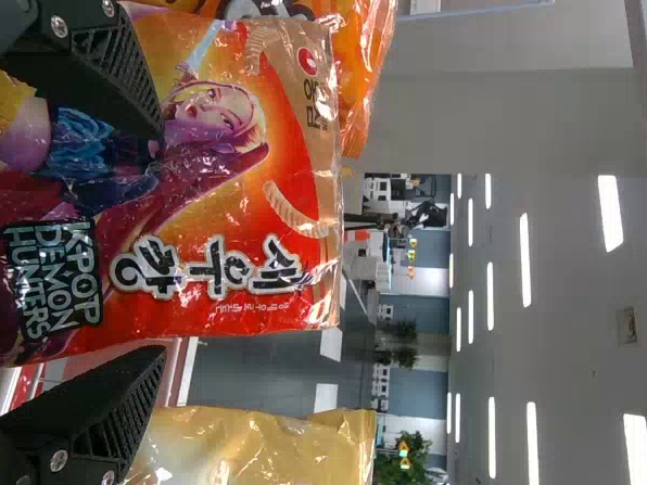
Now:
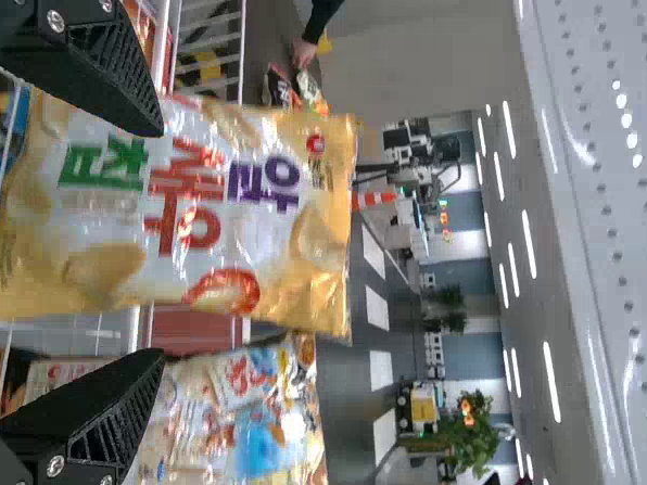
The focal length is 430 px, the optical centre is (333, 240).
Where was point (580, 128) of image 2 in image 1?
out of view
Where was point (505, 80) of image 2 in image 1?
[502, 151]
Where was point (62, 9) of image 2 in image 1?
on the gripper
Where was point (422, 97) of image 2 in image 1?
[416, 150]
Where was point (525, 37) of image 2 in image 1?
out of view
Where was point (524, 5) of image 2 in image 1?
out of view
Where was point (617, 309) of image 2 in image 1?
out of view
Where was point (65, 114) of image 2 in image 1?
out of view
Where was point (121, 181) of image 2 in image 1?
out of view
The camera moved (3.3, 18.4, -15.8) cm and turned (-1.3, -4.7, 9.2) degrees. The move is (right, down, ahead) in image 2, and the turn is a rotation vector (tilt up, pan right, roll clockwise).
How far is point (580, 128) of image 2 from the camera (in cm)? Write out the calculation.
Same point in image 1: out of view, so can't triangulate
Estimated depth: about 29.4 cm
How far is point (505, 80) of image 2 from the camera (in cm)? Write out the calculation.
Same point in image 1: (502, 151)
Lens distortion: small
Without the rotation = (502, 151) rotated by (1.3, 4.7, -9.2) degrees = (527, 108)
Shift in y = 108 - 80 = 28 px
Pixels from centre = 108 - 240 = -132 px
Depth = (focal length * move down - pixels from centre * move ahead) / shift = (430 * 18.4 - (-132) * (-15.8)) / 28 = (7912 - 2085.6) / 28 = 5826.4 / 28 = 208.1 cm
